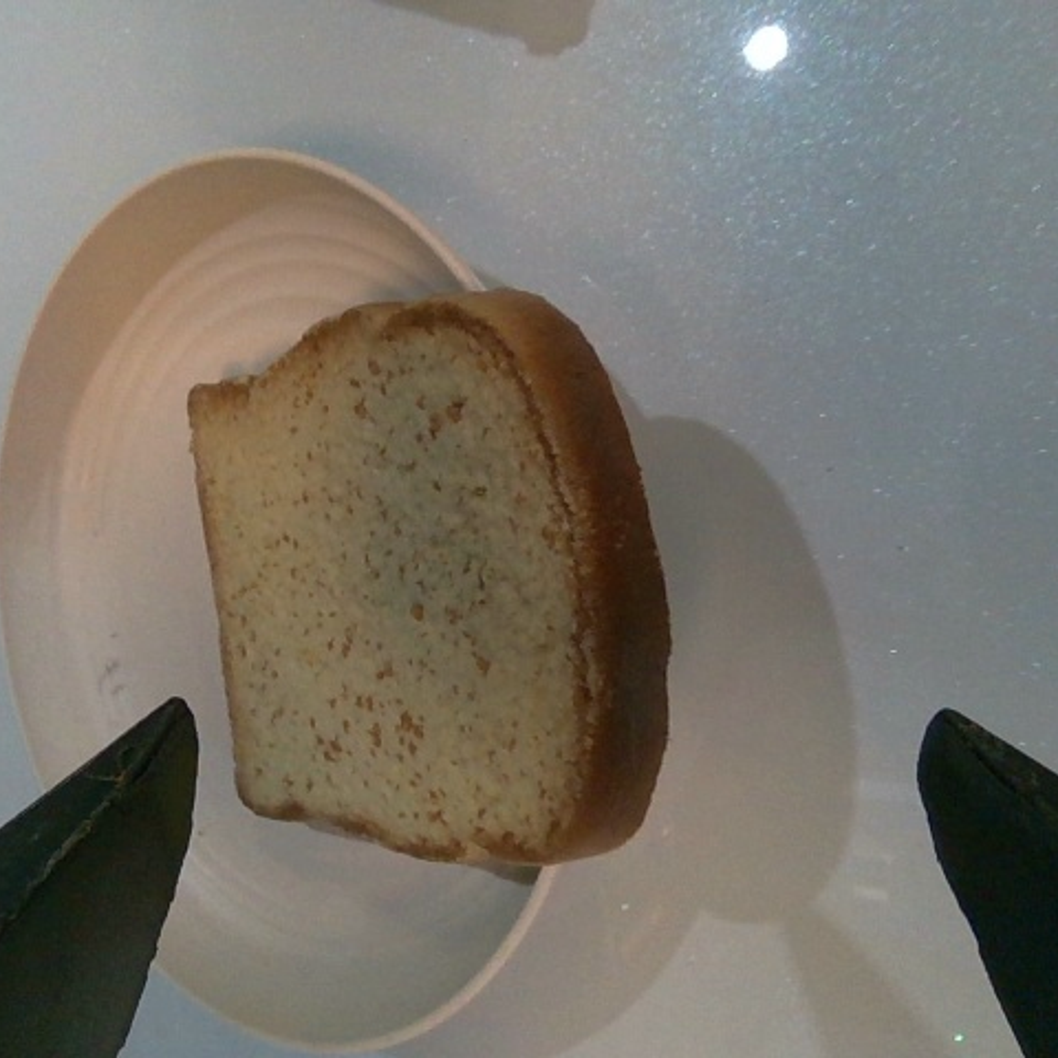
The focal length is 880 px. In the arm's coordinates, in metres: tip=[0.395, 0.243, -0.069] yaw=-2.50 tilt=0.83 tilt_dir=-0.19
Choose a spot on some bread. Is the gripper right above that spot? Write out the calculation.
Bread: pixel (433, 549)
Spot straight below the gripper: (793, 676)
Offset right in the image ≈ -0.046 m
Offset up in the image ≈ 0.023 m
Image right, in the arm's axes = (cos(yaw), sin(yaw)) = (cos(-2.50), sin(-2.50)) = (-0.801, -0.598)
Image up, in the arm's axes = (-sin(yaw), cos(yaw)) = (0.598, -0.801)
Move = offset right * image right + offset up * image up = -0.046 * (-0.801, -0.598) + 0.023 * (0.598, -0.801) = (0.051, 0.009) m
New position = tip + move = (0.395, 0.243) + (0.051, 0.009) = (0.446, 0.252) m
Distance to move = sqrt(0.051^2 + 0.009^2) = 0.052 m
Lined up (within 0.02 m)? 0.052 >= 0.02, so no
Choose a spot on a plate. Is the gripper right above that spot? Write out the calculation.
Plate: pixel (325, 942)
Spot straight below the gripper: (793, 676)
Offset right in the image ≈ -0.119 m
Offset up in the image ≈ -0.078 m
Image right, in the arm's axes = (cos(yaw), sin(yaw)) = (cos(-2.50), sin(-2.50)) = (-0.801, -0.598)
Image up, in the arm's axes = (-sin(yaw), cos(yaw)) = (0.598, -0.801)
Move = offset right * image right + offset up * image up = -0.119 * (-0.801, -0.598) + (-0.078) * (0.598, -0.801) = (0.049, 0.134) m
New position = tip + move = (0.395, 0.243) + (0.049, 0.134) = (0.444, 0.377) m
Distance to move = sqrt(0.049^2 + 0.134^2) = 0.143 m
Lined up (within 0.02 m)? 0.143 >= 0.02, so no
